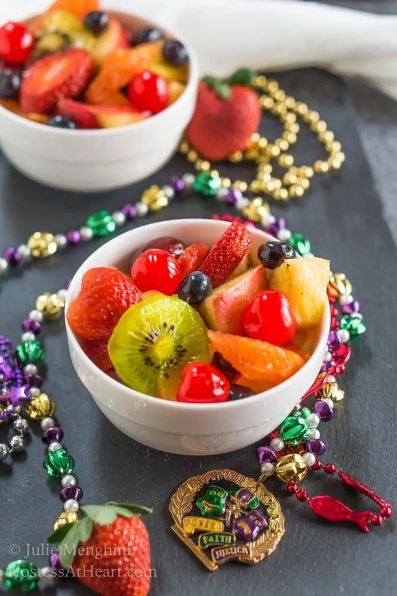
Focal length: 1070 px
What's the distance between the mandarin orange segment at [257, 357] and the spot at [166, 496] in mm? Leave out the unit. 79
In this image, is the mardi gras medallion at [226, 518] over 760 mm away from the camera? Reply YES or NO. NO.
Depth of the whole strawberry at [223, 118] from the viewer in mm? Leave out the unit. 622
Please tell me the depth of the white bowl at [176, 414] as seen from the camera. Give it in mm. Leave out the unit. 428
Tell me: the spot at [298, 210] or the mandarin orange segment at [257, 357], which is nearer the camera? mandarin orange segment at [257, 357]
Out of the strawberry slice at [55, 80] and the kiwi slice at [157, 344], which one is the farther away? strawberry slice
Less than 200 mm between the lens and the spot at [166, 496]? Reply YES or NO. NO.
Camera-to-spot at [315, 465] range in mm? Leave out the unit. 472
